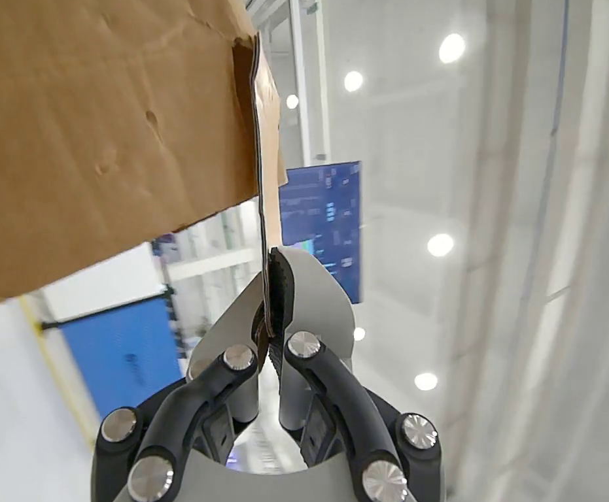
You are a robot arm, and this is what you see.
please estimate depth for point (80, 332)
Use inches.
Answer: About 101.2 in.
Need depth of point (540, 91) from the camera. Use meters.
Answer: That's 3.072 m.
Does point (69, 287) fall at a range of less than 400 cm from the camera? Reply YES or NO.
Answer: YES.
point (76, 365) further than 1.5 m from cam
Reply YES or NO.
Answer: YES.
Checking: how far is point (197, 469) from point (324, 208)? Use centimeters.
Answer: Approximately 321.8 cm.
